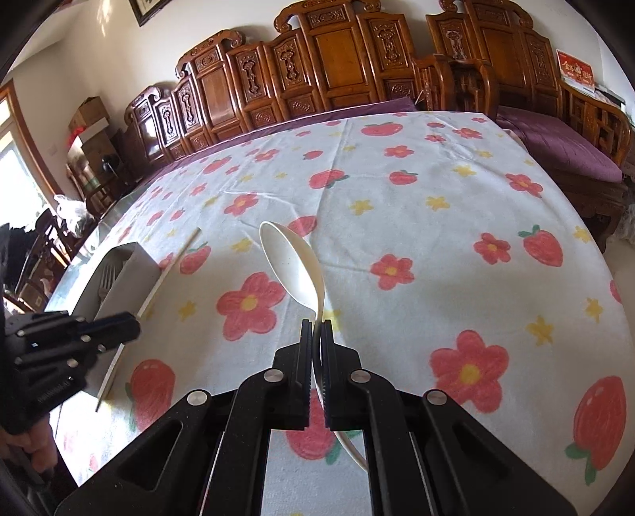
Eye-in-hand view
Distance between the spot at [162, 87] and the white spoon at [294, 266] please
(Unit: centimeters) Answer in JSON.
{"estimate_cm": 183.6}
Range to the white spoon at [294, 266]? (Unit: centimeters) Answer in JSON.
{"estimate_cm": 14.8}
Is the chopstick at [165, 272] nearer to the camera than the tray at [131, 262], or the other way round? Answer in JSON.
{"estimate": "tray"}
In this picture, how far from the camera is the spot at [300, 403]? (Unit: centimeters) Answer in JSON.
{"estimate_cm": 7.0}
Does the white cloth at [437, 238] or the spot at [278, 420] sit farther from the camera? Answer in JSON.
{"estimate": "white cloth at [437, 238]"}
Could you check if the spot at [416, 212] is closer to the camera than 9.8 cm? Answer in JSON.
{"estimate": false}
